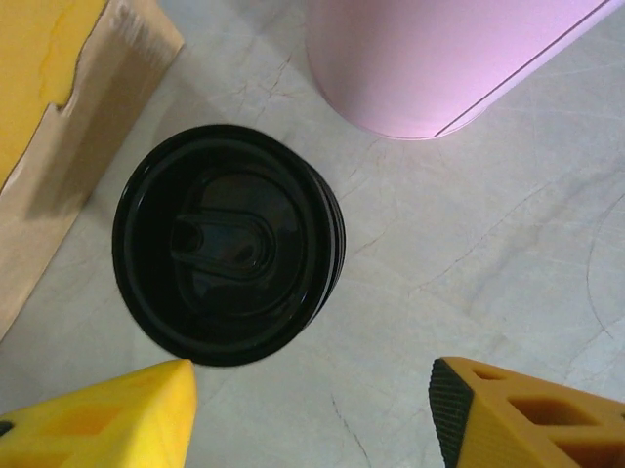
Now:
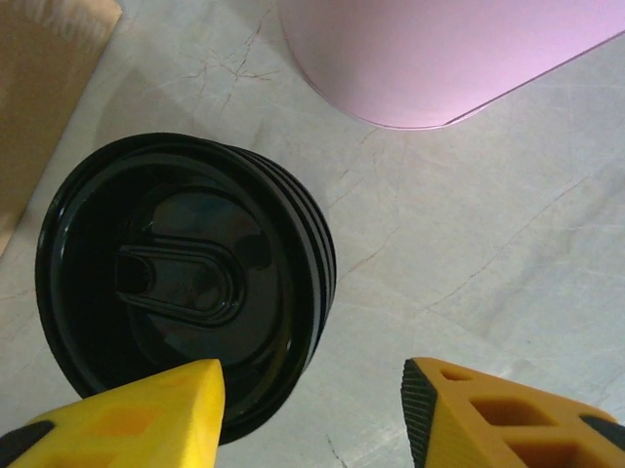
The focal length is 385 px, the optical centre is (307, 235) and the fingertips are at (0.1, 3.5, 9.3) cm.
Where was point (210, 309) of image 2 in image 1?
[244, 267]
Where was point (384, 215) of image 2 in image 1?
[384, 208]
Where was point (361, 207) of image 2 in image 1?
[366, 200]
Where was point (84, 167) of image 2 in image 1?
[161, 148]
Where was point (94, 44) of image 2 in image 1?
[161, 65]
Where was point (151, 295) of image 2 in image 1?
[198, 254]
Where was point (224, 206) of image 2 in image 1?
[262, 185]
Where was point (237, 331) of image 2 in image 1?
[264, 286]
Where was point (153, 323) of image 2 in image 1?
[196, 277]
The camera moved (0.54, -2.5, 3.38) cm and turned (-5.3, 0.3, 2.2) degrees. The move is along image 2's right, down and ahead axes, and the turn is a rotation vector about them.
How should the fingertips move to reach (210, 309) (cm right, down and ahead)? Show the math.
Match in image 1: (244, 267)
Lens distortion: small
Without the rotation = (244, 267) rotated by (5.3, -0.3, -2.2) degrees = (243, 234)
Disparity in y = 234 - 309 = -75 px
Pixels from centre = 234 - 235 = -1 px
Depth = (focal length * move down - pixels from centre * move ahead) / disparity = (385 * (-2.5) - (-1) * 3.38) / (-75) = (-962.5 - (-3.38)) / (-75) = -959.12 / (-75) = 12.8 cm
Right of the camera = (x - centre x) * depth / focal length = (210 - 307) * 12.8 / 385 = -3.2 cm
Down from the camera = (y - centre y) * depth / focal length = (309 - 235) * 12.8 / 385 = 2.5 cm
From the fingertips = (right, down, depth) - fingertips = (-3.2, 2.5, 12.8) - (0.1, 3.5, 9.3) = (-3.3, -1.0, 3.5) cm
Between the fingers? no
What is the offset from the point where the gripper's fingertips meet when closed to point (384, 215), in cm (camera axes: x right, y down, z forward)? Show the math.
Match in image 1: (384, 208)
Lens distortion: small
Without the rotation = (384, 208) rotated by (5.3, -0.3, -2.2) degrees = (381, 169)
Disparity in y = 169 - 215 = -46 px
Pixels from centre = 169 - 235 = -66 px
Depth = (focal length * move down - pixels from centre * move ahead) / disparity = (385 * (-2.5) - (-66) * 3.38) / (-46) = (-962.5 - (-223.08)) / (-46) = -739.42 / (-46) = 16.1 cm
Right of the camera = (x - centre x) * depth / focal length = (384 - 307) * 16.1 / 385 = 3.2 cm
Down from the camera = (y - centre y) * depth / focal length = (215 - 235) * 16.1 / 385 = -0.8 cm
From the fingertips = (right, down, depth) - fingertips = (3.2, -0.8, 16.1) - (0.1, 3.5, 9.3) = (3.1, -4.3, 6.8) cm
Between the fingers? no
